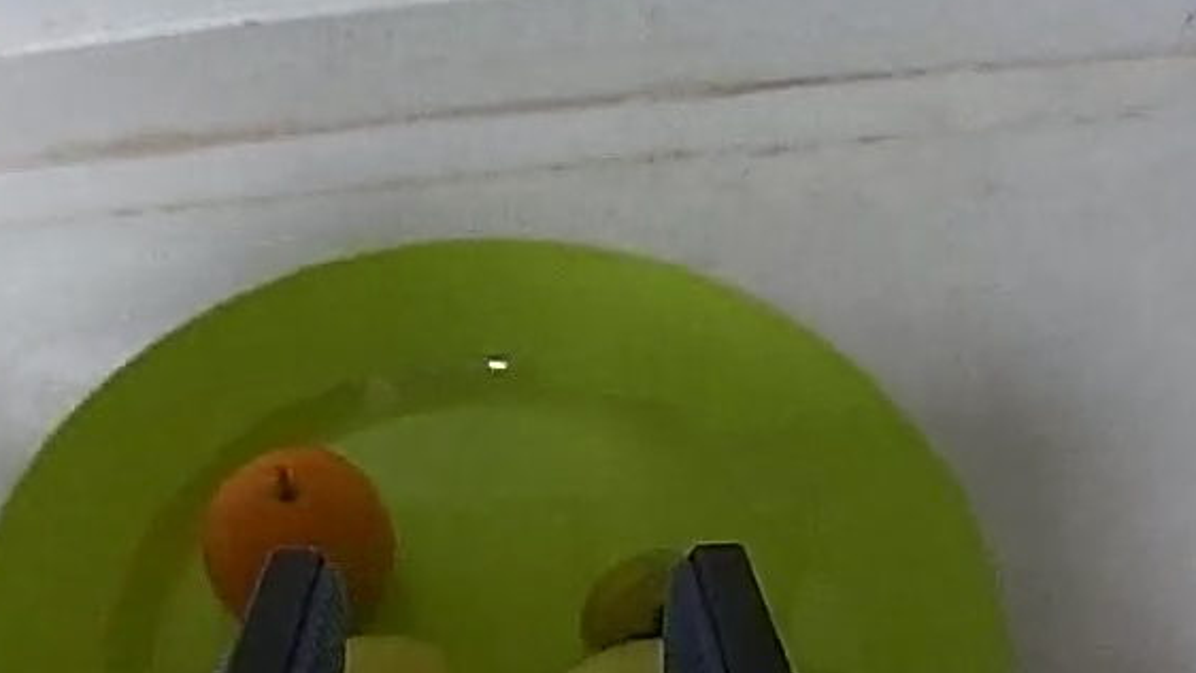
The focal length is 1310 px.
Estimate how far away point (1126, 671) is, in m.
0.255
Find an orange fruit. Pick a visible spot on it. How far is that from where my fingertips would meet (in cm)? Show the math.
Where the fingertips would meet: pixel (514, 590), depth ≈ 12.9 cm
Orange fruit: pixel (299, 499), depth ≈ 25.9 cm
Forward = object depth - fingertip depth = 25.9 - 12.9 = 13.0 cm
Right of the fingertips ≈ -4.2 cm
Down from the fingertips ≈ 1.8 cm
Total distance = √(forward² + right² + down²) = √(13.0² + (-4.2)² + 1.8²) = 13.8 cm
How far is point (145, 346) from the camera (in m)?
0.348
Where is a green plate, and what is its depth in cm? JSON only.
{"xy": [547, 414], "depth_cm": 31.4}
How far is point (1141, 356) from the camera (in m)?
0.320
